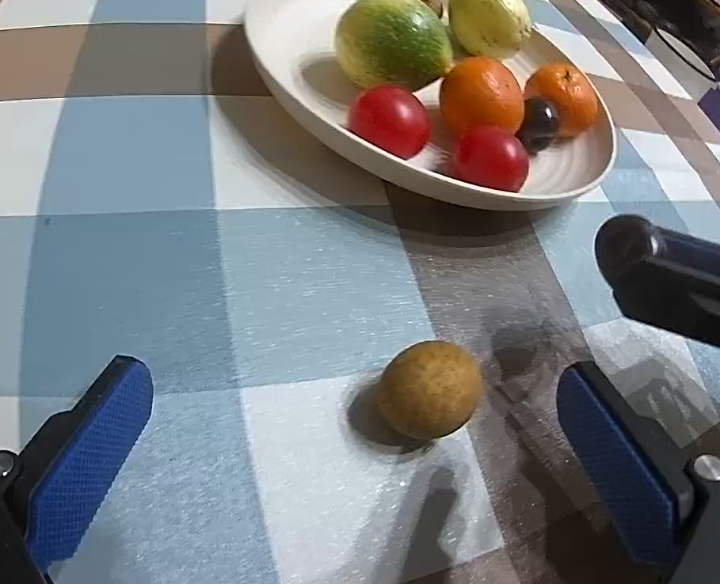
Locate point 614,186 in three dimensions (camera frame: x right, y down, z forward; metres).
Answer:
(0.144, -0.055, 0.244)

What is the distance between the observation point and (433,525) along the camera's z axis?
0.422ft

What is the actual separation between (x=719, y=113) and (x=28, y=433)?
5.255ft

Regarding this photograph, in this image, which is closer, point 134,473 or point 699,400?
point 134,473

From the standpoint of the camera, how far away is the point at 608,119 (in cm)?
22.6

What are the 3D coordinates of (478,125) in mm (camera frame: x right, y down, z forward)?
(50, -69, 193)

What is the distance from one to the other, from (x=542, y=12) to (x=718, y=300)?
36.8 centimetres

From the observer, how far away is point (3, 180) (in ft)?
0.462

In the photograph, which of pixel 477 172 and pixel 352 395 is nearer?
pixel 352 395

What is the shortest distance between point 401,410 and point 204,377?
2.19 inches

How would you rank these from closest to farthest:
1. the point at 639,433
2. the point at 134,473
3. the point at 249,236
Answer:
the point at 639,433 → the point at 134,473 → the point at 249,236

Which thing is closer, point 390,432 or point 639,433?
point 639,433

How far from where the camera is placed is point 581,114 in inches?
8.69

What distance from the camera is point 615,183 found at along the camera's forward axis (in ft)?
0.804

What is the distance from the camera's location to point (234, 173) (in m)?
0.173

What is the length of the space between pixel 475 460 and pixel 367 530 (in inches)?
1.60

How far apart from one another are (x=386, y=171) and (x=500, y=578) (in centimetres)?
14.0

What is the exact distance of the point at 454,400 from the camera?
12.4cm

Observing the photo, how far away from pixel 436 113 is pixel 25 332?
19.6 centimetres

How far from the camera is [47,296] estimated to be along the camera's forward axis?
0.421 feet

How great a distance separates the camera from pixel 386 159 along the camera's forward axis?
15.9 cm

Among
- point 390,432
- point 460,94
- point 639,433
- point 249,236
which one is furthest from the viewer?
point 460,94

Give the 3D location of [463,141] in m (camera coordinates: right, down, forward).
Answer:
(0.041, -0.059, 0.182)
